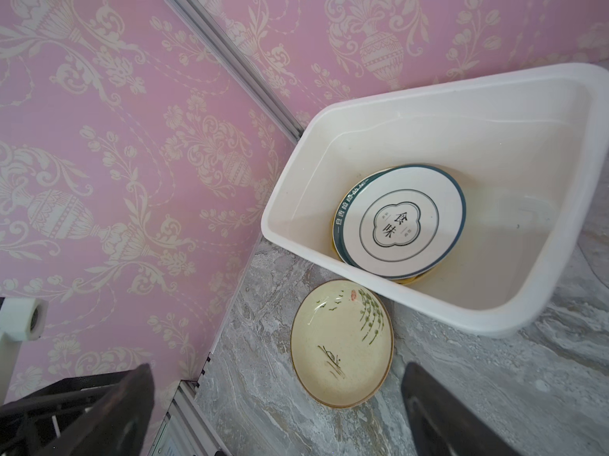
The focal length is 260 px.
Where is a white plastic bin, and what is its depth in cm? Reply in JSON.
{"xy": [467, 87], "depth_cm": 27.6}
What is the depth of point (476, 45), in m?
0.423
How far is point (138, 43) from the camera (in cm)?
53.3
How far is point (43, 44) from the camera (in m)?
0.444
